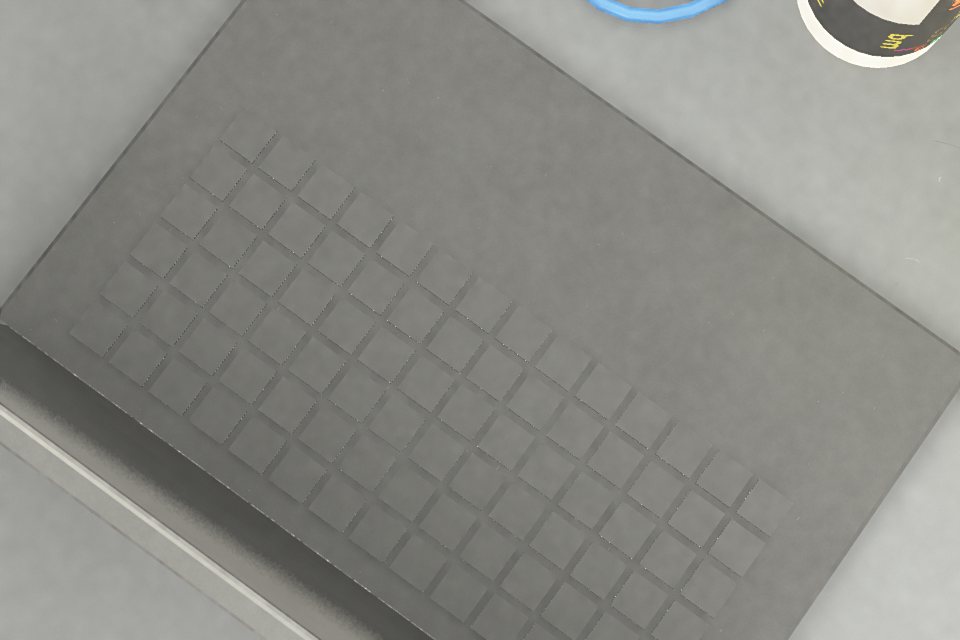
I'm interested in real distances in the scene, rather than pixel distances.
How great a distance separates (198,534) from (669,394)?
0.237 metres

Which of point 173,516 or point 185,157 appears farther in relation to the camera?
point 185,157

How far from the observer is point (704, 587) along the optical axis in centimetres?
73.4

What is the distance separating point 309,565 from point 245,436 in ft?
0.259

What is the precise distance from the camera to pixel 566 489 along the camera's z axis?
2.424 ft

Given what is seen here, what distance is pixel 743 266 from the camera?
2.479 feet

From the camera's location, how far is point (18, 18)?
30.41 inches

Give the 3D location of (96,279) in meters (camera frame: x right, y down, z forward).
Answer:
(-0.148, -0.016, 0.745)

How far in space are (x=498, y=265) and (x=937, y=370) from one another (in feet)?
0.577

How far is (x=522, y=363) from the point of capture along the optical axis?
746mm

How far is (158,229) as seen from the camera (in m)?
0.748

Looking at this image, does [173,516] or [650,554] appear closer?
[173,516]

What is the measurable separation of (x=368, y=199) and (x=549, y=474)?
0.128 meters

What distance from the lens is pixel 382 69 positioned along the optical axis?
76.3cm

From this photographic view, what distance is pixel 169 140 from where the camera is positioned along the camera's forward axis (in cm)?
75.5

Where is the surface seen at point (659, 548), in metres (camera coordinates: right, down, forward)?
(0.068, 0.087, 0.736)
